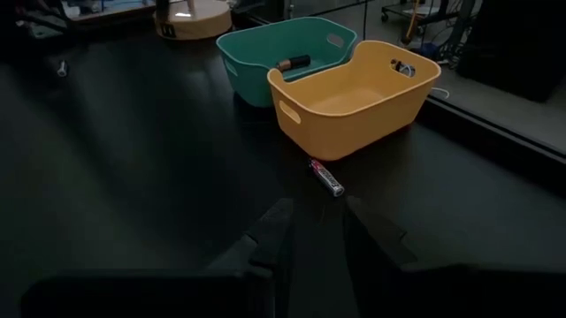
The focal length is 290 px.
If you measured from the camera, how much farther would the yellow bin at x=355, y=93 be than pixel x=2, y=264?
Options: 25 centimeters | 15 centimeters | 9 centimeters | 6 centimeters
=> 15 centimeters
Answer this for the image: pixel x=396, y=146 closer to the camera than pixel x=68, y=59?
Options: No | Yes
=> Yes
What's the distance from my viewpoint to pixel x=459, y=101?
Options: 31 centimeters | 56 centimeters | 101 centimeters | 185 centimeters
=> 185 centimeters
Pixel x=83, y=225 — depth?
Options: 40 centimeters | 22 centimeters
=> 22 centimeters
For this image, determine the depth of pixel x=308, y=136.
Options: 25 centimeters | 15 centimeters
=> 25 centimeters
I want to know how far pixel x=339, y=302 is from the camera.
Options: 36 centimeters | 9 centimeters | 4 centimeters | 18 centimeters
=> 18 centimeters
